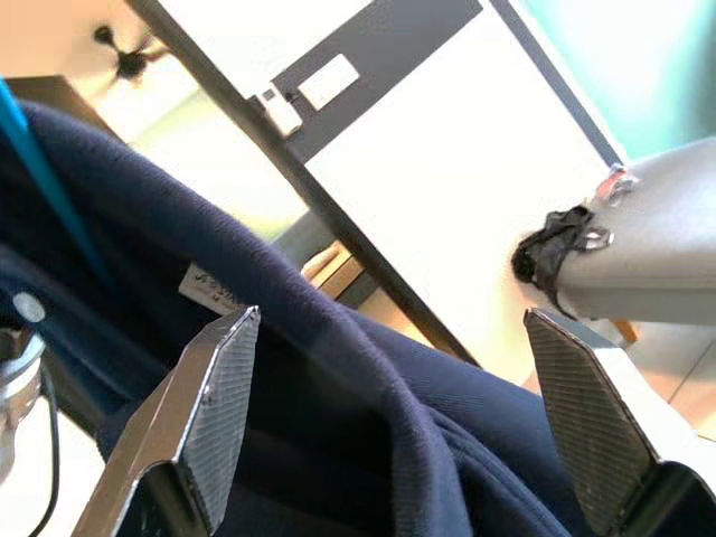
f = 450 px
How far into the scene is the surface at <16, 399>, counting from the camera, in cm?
23.9 centimetres
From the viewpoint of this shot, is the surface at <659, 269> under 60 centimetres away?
no
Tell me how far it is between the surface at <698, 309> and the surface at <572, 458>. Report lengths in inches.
41.3 inches
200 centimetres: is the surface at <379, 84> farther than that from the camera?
no
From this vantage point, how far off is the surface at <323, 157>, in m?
1.148 metres
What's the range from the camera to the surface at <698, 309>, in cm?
91.2 centimetres
